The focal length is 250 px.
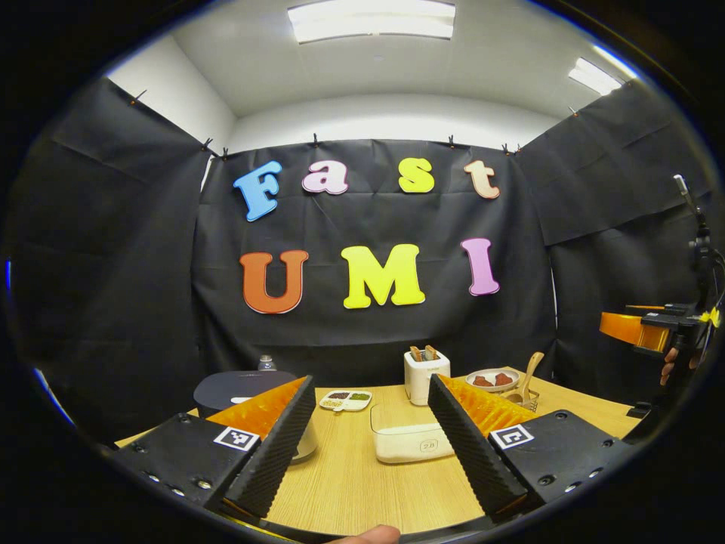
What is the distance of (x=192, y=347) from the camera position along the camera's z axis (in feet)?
2.602

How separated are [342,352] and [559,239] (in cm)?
114.5

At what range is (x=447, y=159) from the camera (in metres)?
1.097

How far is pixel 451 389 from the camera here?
0.368 feet

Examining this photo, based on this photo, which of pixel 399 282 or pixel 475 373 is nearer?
pixel 475 373

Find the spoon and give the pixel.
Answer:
(529, 373)

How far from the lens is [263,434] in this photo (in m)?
0.072

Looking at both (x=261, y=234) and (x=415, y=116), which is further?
(x=415, y=116)

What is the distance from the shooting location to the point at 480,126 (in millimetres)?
1293

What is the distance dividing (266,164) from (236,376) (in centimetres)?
110.8

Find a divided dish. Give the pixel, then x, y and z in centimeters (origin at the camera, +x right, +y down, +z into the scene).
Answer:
(345,399), at (-6.1, 46.1, 67.2)

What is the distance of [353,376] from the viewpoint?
86.5 cm

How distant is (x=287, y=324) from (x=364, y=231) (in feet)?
1.736

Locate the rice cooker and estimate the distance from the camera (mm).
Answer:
[237, 386], 371 mm

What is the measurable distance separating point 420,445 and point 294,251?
0.868 meters

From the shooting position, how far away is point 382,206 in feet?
3.344

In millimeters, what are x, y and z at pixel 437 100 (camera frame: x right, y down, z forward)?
(590, -1645, 1452)

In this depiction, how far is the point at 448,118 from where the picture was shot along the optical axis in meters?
1.376

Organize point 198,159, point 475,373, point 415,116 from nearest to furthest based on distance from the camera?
1. point 475,373
2. point 198,159
3. point 415,116

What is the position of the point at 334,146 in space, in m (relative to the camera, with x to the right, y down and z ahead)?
(-0.155, -0.741, 1.101)
